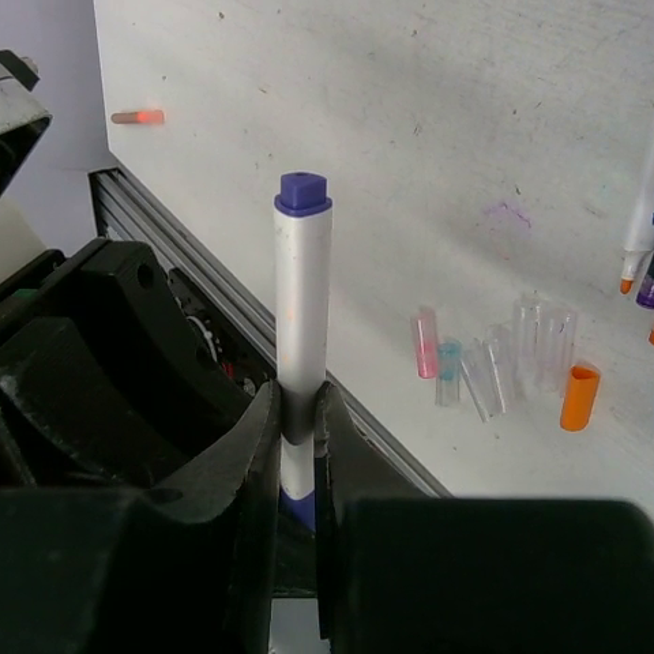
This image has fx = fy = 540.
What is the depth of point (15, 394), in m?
0.111
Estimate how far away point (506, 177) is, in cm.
25.0
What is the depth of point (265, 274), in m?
0.453
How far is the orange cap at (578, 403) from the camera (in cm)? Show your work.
Actual size ~ 3.4 cm
Endpoints: (573, 431), (587, 362)
Size in the image = sqrt((587 - 573)**2 + (431 - 362)**2) = 70 px
Distance = focal length * actual size / size in the image = 540 * 3.4 / 70 = 26.2 cm
